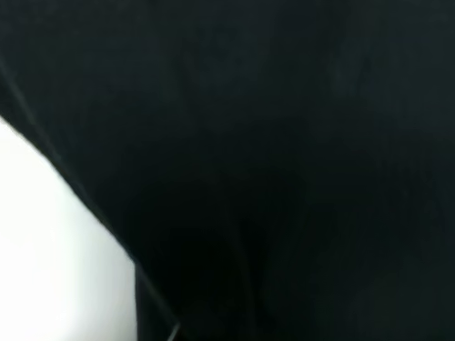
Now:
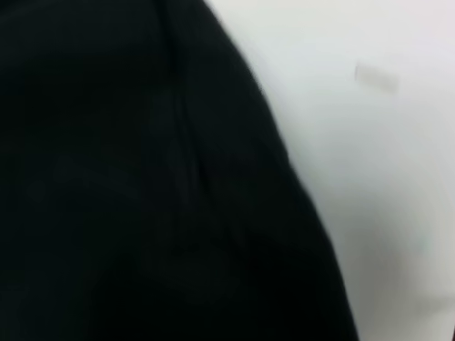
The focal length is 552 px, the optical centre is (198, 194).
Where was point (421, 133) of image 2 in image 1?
out of view
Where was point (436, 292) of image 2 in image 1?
out of view
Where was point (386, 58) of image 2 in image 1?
out of view
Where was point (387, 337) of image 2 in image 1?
out of view
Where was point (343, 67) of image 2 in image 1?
out of view
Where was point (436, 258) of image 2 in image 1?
out of view
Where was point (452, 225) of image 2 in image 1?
out of view
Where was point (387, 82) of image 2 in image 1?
out of view
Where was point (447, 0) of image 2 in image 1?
out of view
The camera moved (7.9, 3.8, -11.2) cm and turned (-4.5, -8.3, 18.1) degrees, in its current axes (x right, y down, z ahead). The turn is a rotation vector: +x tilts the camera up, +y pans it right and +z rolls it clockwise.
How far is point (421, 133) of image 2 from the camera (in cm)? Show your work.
Same point in image 1: out of view, so can't triangulate
Depth ≈ 33.4 cm
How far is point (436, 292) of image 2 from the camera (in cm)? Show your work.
Same point in image 1: out of view, so can't triangulate
Depth ≈ 33.6 cm
